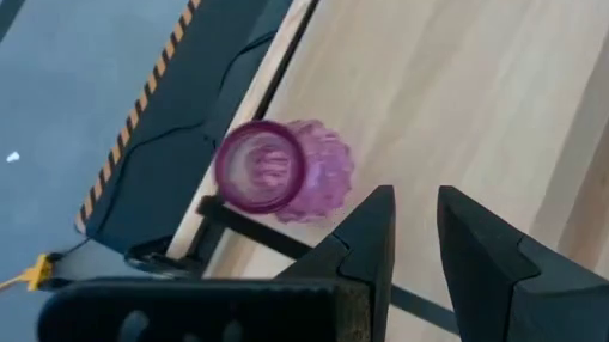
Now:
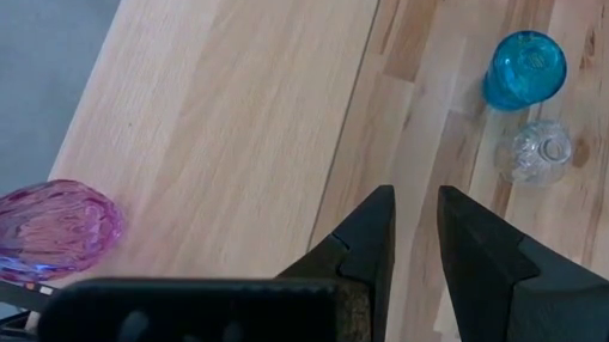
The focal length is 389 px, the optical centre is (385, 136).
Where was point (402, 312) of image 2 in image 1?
hidden
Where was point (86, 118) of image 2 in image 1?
[309, 56]
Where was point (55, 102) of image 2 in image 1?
[128, 34]
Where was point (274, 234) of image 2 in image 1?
[500, 208]
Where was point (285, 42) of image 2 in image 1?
[527, 6]
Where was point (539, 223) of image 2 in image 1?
out of view
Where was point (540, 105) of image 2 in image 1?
out of view
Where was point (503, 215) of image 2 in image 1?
out of view
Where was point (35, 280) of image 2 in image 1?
[292, 219]
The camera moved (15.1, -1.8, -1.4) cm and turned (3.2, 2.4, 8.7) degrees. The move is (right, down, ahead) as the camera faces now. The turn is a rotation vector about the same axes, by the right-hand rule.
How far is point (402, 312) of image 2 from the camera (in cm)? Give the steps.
Same point in image 1: hidden, so can't triangulate
Estimated depth ≈ 40.0 cm
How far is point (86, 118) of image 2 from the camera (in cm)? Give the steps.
Same point in image 1: (309, 56)
Lens distortion: small
With the camera's turn undone = (309, 56) rotated by (-3.2, -2.4, -8.7) degrees = (283, 91)
Shift in x = 283 − 86 = 197 px
Pixels from centre = 283 − 385 = -102 px
Depth = (focal length × move right − pixels from centre × move ahead) / shift = (389 × 15.1 − (-102) × (-1.4)) / 197 = (5873.9 − 142.8) / 197 = 5731.1 / 197 = 29.1 cm
